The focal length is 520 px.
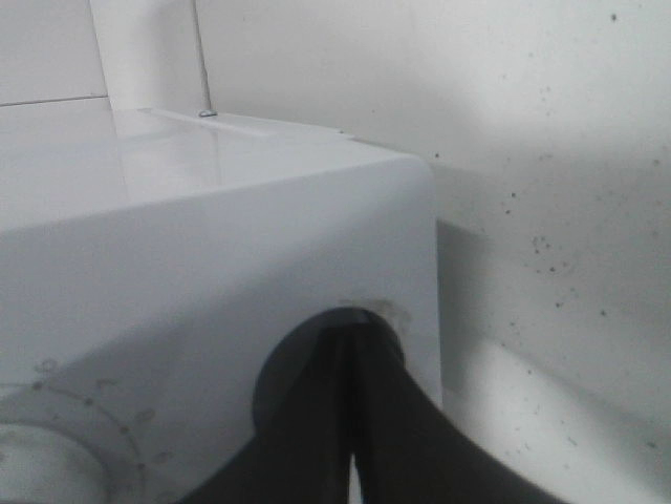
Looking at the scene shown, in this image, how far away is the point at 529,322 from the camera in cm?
11.8

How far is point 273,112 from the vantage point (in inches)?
9.07

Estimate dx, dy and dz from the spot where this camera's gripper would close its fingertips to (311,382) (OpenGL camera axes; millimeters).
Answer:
(-4, 5, 30)

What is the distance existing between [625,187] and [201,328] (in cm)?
7.8

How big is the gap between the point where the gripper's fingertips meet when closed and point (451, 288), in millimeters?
40

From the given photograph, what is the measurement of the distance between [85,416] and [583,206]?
95mm

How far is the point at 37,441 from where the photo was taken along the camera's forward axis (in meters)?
0.079

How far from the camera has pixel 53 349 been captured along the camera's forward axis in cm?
8.1

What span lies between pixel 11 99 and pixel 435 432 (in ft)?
2.563

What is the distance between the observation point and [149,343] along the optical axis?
0.285 feet

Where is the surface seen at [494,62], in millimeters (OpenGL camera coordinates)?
(34, 37, -114)

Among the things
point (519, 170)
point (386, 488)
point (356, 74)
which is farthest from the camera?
point (356, 74)

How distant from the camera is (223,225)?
0.091m

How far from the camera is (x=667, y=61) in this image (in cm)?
8.3

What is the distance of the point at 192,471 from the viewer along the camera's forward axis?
9.6cm

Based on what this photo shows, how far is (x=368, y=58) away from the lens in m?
0.158

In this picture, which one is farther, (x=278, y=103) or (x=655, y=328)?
(x=278, y=103)

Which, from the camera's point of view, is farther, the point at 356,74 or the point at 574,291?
the point at 356,74

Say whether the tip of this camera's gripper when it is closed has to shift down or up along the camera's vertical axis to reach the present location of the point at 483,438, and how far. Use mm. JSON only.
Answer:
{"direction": "down", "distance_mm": 23}

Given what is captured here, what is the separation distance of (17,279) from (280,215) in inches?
1.66

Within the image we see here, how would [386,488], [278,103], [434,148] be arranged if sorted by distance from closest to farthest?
[386,488] → [434,148] → [278,103]

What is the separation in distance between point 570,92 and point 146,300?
0.278 feet

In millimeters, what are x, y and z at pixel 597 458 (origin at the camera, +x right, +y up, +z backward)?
(53, -46, -108)

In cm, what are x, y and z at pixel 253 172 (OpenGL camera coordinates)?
(-1.6, 1.2, -10.4)

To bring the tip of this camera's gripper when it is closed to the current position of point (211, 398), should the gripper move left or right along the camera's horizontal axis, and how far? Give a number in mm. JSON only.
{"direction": "left", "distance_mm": 22}
